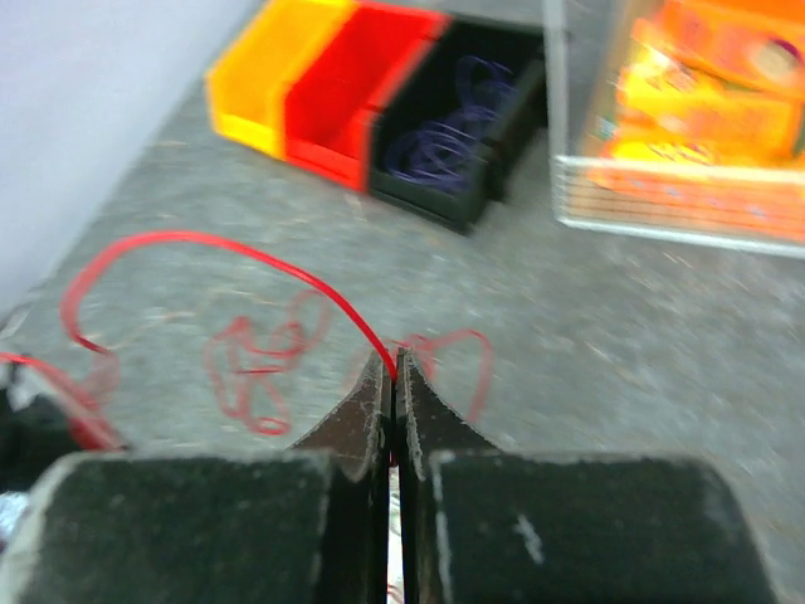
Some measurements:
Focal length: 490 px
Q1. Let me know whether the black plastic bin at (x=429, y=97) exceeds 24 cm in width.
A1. No.

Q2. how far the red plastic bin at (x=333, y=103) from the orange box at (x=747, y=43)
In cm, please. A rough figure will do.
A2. 38 cm.

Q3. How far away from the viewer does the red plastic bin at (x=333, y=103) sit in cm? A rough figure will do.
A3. 53 cm.

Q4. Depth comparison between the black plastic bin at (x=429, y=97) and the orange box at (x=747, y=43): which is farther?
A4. The black plastic bin.

